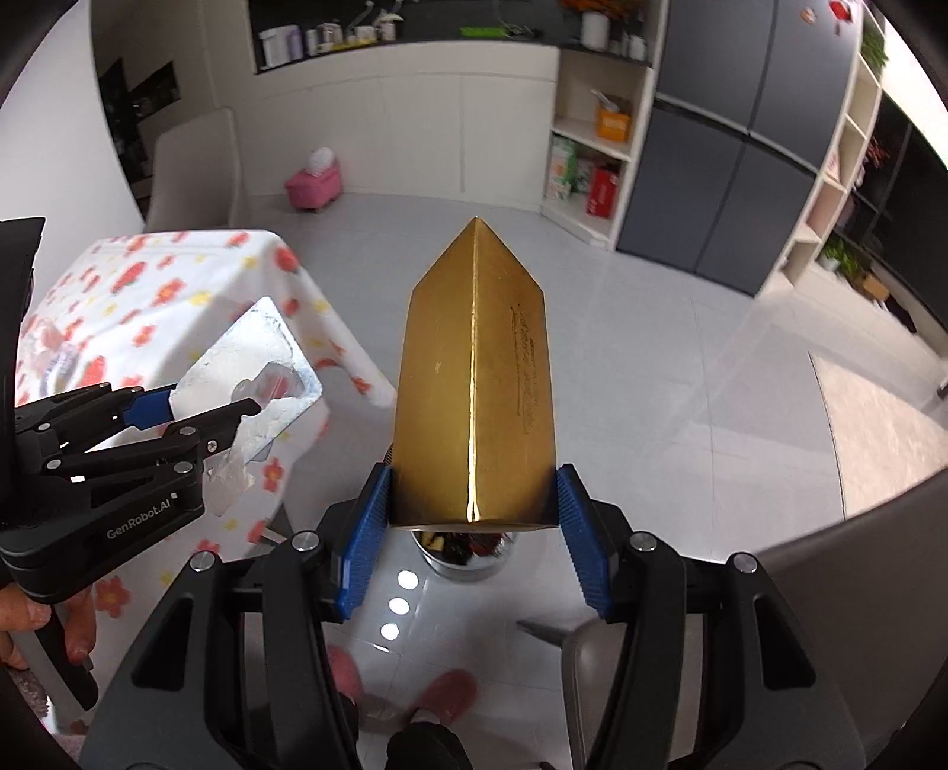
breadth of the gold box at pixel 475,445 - 52mm
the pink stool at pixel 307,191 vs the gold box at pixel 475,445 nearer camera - the gold box
